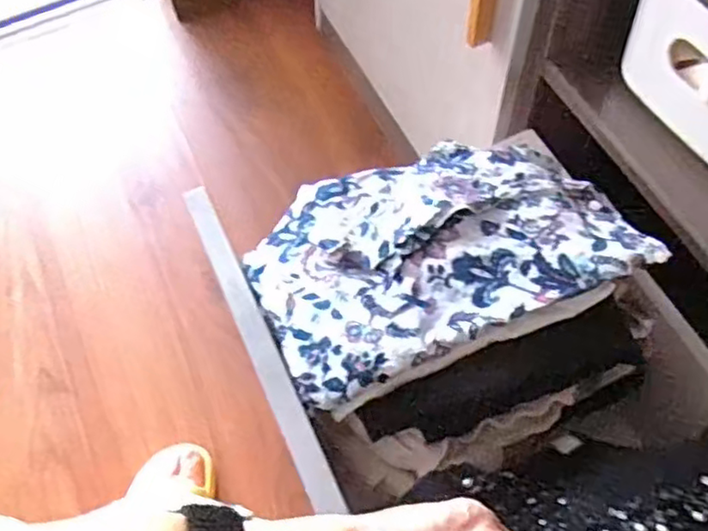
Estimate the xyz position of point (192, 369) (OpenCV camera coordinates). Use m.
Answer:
(-0.213, 0.136, 0.848)

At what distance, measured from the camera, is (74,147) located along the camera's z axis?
1.112m

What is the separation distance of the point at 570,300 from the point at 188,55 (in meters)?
0.861

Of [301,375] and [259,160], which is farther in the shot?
[259,160]

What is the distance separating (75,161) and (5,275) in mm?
250

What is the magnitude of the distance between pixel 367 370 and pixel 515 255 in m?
0.132

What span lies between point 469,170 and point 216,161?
23.68 inches

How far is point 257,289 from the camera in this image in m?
0.484

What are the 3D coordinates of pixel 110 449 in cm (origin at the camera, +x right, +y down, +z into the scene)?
(-30.8, 23.3, 81.6)

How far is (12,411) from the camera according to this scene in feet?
2.793

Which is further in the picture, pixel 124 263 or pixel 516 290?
pixel 124 263

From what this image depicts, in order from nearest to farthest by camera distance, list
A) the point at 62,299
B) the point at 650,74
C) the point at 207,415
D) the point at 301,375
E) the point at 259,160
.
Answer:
the point at 301,375 < the point at 650,74 < the point at 207,415 < the point at 62,299 < the point at 259,160

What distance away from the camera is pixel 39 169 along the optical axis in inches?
42.62

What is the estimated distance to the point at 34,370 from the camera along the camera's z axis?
870mm

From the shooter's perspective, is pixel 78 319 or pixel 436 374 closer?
pixel 436 374

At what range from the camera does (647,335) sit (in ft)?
1.770

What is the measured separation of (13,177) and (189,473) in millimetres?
611

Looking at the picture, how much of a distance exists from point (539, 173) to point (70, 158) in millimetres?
871

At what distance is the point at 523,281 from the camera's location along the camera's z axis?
0.447 metres

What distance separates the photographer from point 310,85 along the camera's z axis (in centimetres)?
108.0

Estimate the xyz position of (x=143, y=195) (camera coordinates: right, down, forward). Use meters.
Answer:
(-0.322, -0.107, 0.988)

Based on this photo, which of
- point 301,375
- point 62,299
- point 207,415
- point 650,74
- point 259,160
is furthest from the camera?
point 259,160

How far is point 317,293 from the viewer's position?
469 millimetres
